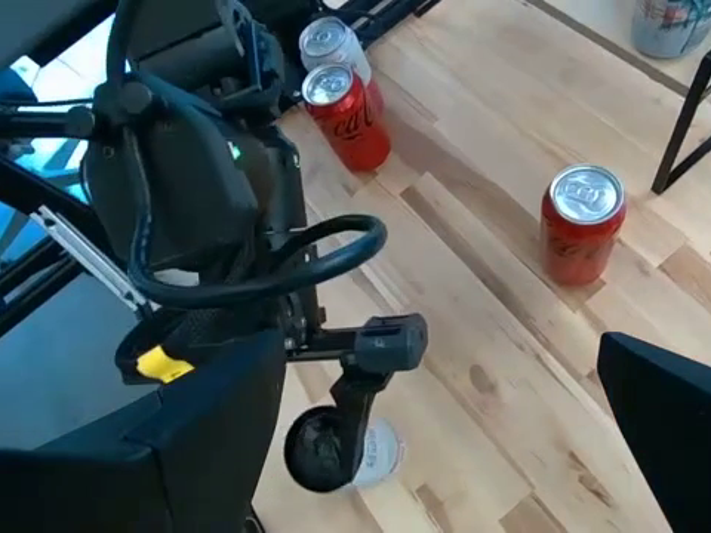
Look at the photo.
Sweeping your eyes across from the right edge, would the tall silver printed beverage can @ [674, 22] be seen after or before the midpoint? before
If the gripper and the red can @ [582, 202] were listed in the camera's left-to-right order, would the red can @ [582, 202] come first? no
